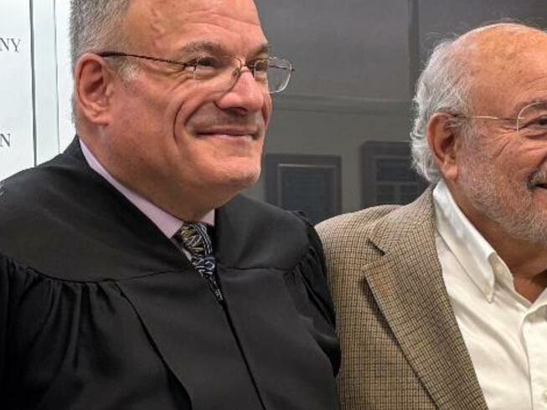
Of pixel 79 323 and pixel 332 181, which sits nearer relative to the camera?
pixel 79 323

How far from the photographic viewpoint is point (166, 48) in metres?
1.86

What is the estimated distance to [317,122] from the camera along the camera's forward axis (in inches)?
112

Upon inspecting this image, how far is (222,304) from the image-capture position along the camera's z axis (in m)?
1.88

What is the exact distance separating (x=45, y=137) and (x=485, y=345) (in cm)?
84

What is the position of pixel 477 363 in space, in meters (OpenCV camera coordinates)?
(0.32, 0.25, 2.15)

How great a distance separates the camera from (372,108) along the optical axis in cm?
291

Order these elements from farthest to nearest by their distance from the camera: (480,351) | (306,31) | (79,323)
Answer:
(306,31) → (480,351) → (79,323)

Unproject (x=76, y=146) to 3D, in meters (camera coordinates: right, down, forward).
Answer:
(-0.28, -0.08, 1.95)

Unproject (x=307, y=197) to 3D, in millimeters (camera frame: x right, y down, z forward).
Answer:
(68, -16, 2819)

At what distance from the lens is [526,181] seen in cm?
219

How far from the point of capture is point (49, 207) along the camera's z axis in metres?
1.85

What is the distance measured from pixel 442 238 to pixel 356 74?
711mm

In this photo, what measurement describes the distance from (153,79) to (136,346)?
0.36 meters

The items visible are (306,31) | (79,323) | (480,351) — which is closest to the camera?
(79,323)

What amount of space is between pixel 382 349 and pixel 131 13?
2.11ft

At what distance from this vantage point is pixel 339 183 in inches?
113

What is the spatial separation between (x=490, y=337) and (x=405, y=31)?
997mm

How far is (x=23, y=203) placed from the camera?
1849 millimetres

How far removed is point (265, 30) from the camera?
276 centimetres

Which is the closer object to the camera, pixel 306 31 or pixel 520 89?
pixel 520 89

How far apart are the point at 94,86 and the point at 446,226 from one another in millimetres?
673

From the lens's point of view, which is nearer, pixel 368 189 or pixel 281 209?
pixel 281 209
